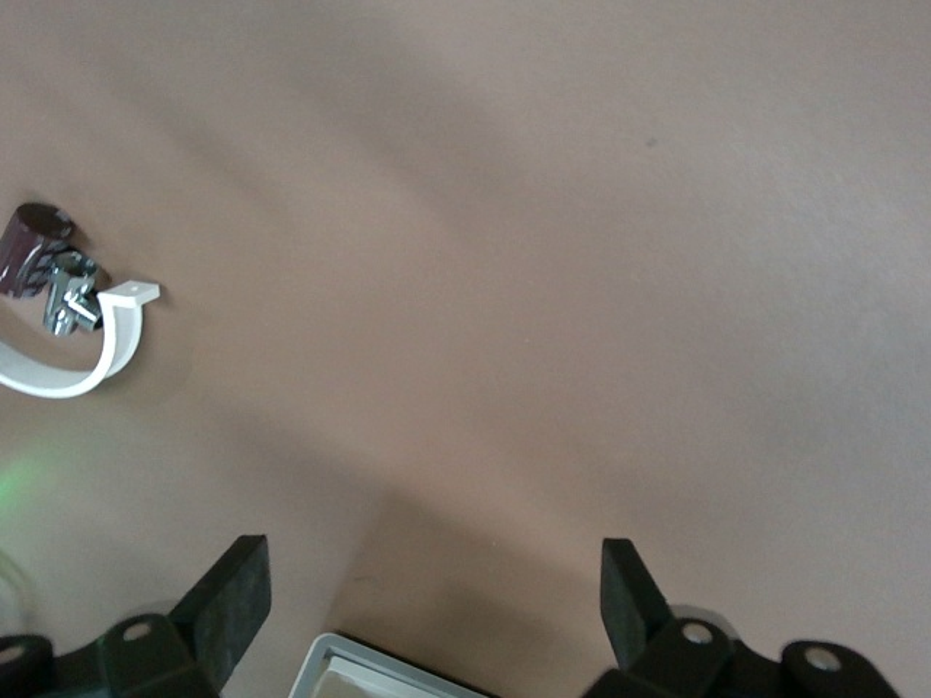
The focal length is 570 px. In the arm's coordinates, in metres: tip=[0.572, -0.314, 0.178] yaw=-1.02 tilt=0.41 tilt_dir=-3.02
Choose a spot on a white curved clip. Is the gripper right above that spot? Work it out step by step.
White curved clip: pixel (37, 378)
Spot straight below the gripper: (507, 323)
Error right in the picture ≈ -0.336 m
Error up in the picture ≈ -0.060 m
Picture right, in the arm's axes = (cos(yaw), sin(yaw)) = (cos(-1.02), sin(-1.02)) = (0.523, -0.852)
Picture up, in the arm's axes = (-sin(yaw), cos(yaw)) = (0.852, 0.523)
Move = error right * picture right + error up * picture up = -0.336 * (0.523, -0.852) + (-0.060) * (0.852, 0.523) = (-0.227, 0.255) m
Goal = tip + move = (0.572, -0.314) + (-0.227, 0.255) = (0.345, -0.059) m
Length of the move = sqrt((-0.227)^2 + 0.255^2) = 0.341 m
Lined up (within 0.02 m)? 0.341 >= 0.02, so no
